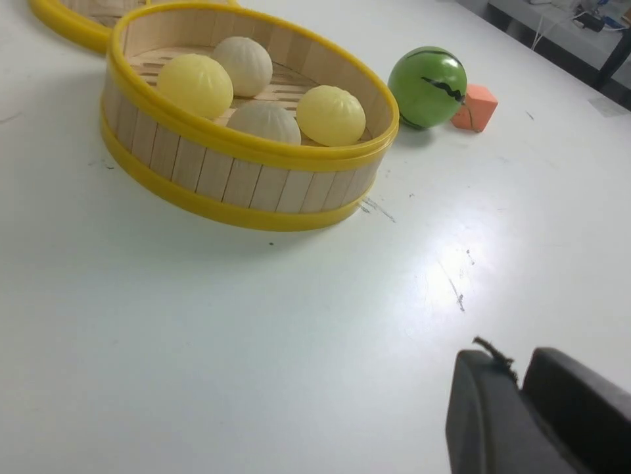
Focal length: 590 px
How far is point (397,228) from me, looking through this camera in cm? Round it. Number only.
=> 48
How far is point (113,210) from me, looking through this camera in cm? Round it. Number only.
=> 37
How far is point (46,36) from me, looking through this camera in cm? Round it. Number only.
=> 50
How far is point (346,23) from me, looking through this camera in cm? Round it. Number only.
=> 84
How far is point (206,311) from me, looking through this camera in cm? Round it. Number only.
=> 33
How far is point (373,153) from me, looking through this camera in cm? Round it. Number only.
=> 42
What's the camera's distance to point (411,288) in cm? Round it. Number only.
=> 42
